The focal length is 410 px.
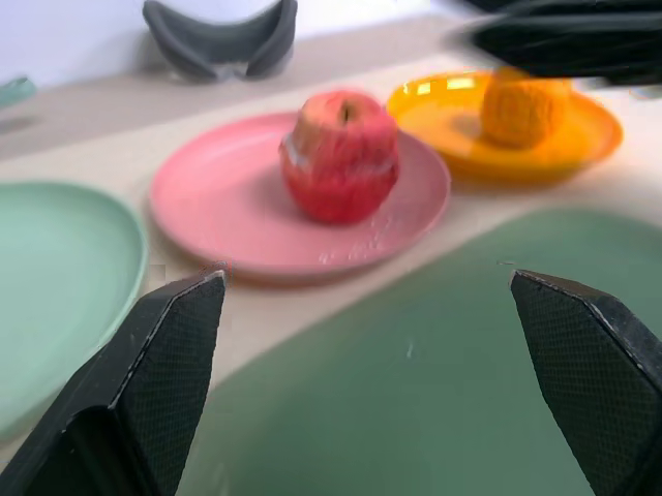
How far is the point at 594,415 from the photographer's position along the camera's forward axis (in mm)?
71

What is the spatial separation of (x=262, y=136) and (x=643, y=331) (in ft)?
1.055

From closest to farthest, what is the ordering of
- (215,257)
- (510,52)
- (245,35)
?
(510,52) → (215,257) → (245,35)

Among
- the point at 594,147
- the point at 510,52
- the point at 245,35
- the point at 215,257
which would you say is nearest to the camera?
the point at 510,52

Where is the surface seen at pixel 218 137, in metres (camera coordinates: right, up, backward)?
(-0.091, 0.090, -0.329)

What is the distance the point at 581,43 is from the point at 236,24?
50.0cm

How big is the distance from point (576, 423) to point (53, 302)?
0.239 meters

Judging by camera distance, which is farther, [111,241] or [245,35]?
[245,35]

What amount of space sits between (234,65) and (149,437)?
556 mm

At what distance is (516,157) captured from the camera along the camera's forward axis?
0.335 m

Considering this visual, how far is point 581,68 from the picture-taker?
0.501 ft

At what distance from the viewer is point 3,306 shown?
21.4cm

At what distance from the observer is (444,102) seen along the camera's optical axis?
420mm

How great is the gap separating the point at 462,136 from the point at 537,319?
11.98 inches

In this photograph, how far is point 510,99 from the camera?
12.65 inches

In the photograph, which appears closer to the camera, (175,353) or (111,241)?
(175,353)

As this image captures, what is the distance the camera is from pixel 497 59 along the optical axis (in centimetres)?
15.9

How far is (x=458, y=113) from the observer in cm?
40.2

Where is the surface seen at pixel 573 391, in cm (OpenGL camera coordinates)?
(4.6, -2.7, -7.7)

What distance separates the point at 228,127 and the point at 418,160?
0.505 feet

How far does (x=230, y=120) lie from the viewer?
16.00 inches

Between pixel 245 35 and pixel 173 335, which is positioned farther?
pixel 245 35

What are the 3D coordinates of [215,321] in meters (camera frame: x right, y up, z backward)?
(-0.027, -0.017, -0.094)
